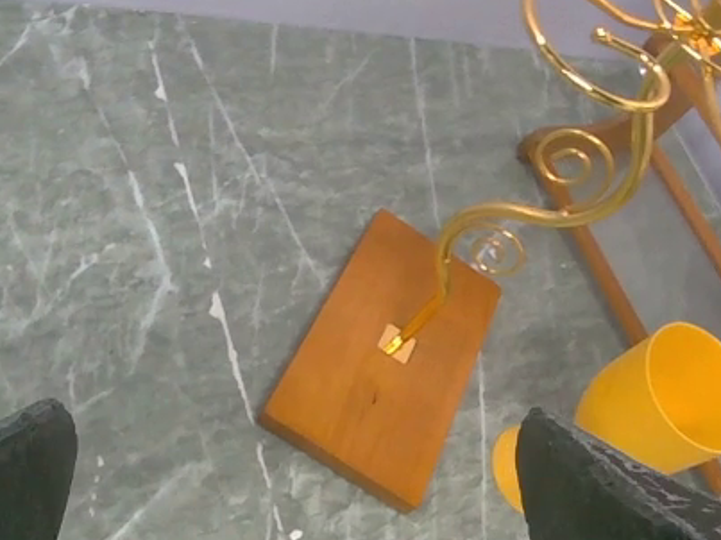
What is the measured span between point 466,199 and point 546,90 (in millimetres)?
219

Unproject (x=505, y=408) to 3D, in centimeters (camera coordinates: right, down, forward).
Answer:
(11.2, 10.8, 59.6)

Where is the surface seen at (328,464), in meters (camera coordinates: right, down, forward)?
(-0.021, 0.128, 0.500)

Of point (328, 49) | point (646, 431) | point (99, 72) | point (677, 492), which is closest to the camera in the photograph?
point (677, 492)

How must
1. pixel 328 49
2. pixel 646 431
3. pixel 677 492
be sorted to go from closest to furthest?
pixel 677 492 → pixel 646 431 → pixel 328 49

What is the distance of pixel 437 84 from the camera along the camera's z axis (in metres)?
0.771

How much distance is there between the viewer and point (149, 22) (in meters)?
0.651

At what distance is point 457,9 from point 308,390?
1.502ft

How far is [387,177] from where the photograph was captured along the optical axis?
0.674m

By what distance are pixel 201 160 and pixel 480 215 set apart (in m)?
0.247

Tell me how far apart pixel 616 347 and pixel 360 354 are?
266 millimetres

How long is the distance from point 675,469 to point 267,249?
313 mm

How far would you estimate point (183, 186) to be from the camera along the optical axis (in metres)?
0.577

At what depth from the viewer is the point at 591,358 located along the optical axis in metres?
0.664

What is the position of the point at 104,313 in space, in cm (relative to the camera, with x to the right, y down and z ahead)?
(-16.7, 2.9, 49.7)

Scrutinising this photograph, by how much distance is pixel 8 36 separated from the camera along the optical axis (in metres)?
0.581

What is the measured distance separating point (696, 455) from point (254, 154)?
38.7 cm

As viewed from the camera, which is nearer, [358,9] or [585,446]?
[585,446]

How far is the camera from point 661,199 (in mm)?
814

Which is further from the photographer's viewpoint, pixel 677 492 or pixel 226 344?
pixel 226 344

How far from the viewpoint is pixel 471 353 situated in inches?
22.96

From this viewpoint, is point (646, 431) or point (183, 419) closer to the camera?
point (646, 431)

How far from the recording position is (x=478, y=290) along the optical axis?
2.037 feet
